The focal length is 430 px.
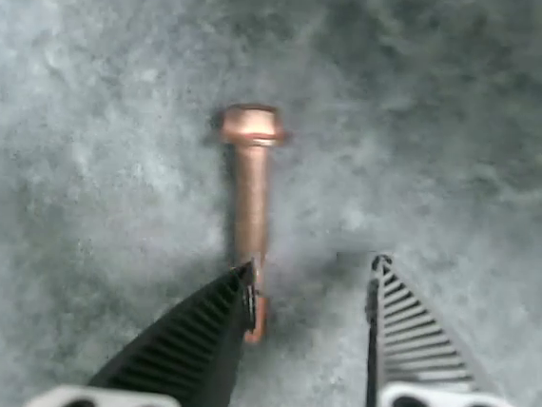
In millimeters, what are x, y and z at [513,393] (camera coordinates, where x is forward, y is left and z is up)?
(137, -78, -61)

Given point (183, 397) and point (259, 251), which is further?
point (259, 251)

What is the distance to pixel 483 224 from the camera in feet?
0.420

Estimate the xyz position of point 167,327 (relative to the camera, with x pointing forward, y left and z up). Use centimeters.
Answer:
(9.9, 2.4, -2.9)

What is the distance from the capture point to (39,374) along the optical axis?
0.169m

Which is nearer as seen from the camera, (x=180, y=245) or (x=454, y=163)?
(x=454, y=163)

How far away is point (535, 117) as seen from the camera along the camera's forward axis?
4.69 inches

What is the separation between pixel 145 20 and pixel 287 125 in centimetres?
5.4

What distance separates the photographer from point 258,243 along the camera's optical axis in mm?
136

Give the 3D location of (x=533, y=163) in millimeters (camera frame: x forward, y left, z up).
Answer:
(122, -75, 11)

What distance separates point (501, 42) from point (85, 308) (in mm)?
161

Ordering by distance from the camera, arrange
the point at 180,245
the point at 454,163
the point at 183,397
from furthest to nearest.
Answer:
the point at 180,245
the point at 454,163
the point at 183,397

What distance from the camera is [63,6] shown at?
5.37 inches

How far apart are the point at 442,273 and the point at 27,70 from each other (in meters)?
0.150

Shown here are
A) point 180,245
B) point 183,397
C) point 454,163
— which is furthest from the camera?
point 180,245

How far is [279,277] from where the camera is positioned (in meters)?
0.143

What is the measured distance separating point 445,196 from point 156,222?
93 millimetres

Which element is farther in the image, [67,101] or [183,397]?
[67,101]

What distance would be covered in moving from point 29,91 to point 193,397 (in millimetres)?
118

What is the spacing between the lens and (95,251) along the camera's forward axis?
153mm

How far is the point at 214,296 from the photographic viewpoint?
0.371ft

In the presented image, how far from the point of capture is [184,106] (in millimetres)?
136
